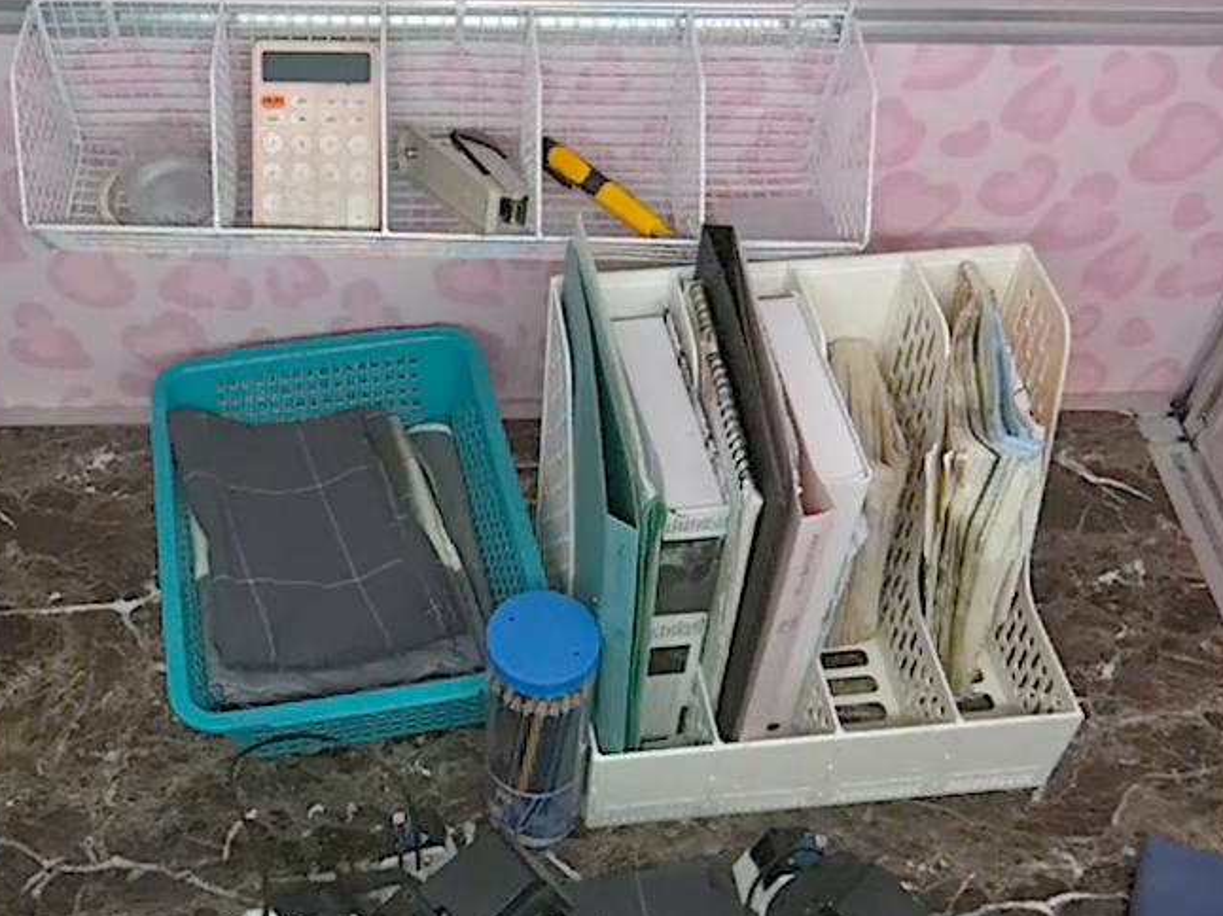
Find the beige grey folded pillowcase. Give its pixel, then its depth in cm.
(434, 457), 115.6 cm
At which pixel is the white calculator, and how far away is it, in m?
(317, 110), 0.964 m
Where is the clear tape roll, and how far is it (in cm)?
(178, 190), 99.8 cm
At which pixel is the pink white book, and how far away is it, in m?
(818, 436), 0.883 m
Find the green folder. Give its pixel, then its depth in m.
(627, 527), 0.750 m
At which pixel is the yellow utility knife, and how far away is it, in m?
(574, 169), 1.002 m
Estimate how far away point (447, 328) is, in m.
1.21
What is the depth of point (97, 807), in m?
1.00
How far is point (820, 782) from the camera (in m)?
0.96
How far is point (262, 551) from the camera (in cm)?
106.5
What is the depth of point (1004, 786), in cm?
99.2
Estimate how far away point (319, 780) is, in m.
1.01
